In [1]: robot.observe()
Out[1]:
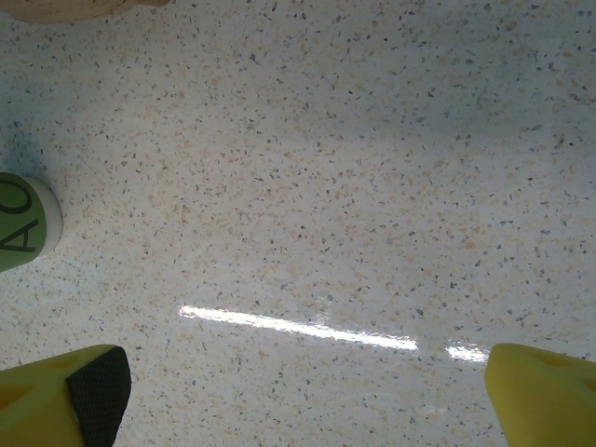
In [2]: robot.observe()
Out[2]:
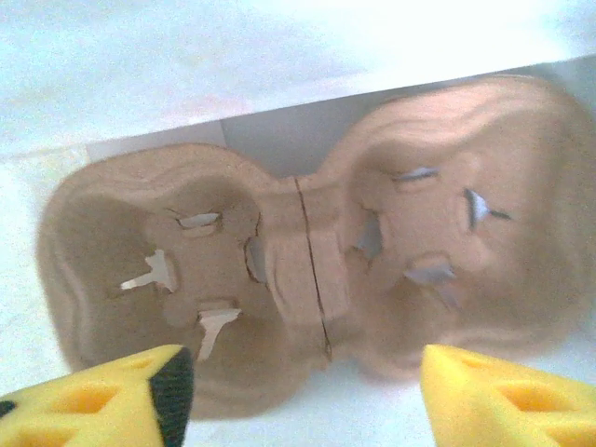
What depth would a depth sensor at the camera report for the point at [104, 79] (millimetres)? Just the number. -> 167
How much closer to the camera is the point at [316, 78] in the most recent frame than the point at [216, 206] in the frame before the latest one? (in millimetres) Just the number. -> 61
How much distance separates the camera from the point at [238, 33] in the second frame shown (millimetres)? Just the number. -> 159
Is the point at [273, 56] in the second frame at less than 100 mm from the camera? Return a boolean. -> false
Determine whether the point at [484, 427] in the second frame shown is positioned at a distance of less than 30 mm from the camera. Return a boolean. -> false
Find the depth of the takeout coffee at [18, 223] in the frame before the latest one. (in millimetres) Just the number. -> 232
